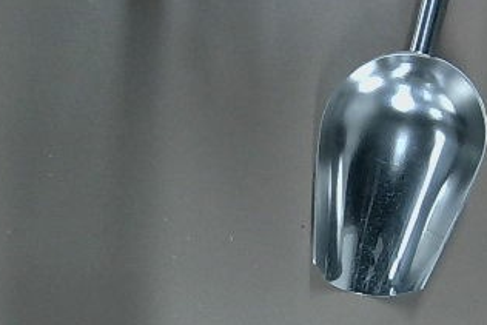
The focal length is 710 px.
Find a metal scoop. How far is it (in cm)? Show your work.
Position in the image: (404, 127)
Edges: (356, 71), (486, 123)
Span in the image = √((486 − 356)² + (123 − 71)²) = 140 px
True span ≈ 8.1 cm
Depth = focal length × true span ÷ span in the image = 710 × 8.1 ÷ 140 = 41.1 cm
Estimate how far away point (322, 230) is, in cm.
43.5
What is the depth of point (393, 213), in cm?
42.8
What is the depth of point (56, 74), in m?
0.45
